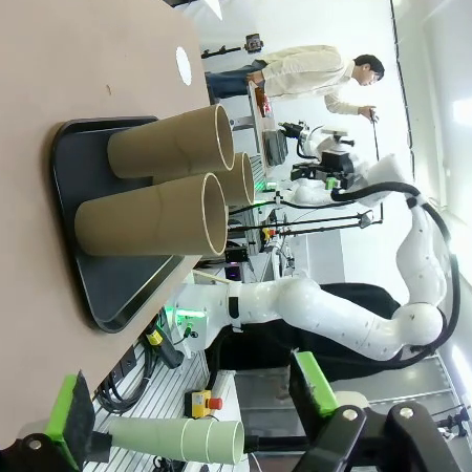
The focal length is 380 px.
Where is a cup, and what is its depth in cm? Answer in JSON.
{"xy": [187, 144], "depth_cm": 45.7}
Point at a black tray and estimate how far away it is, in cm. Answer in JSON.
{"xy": [114, 285], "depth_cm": 48.8}
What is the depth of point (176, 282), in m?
0.701
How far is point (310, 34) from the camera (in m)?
2.915
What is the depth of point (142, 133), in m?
0.481
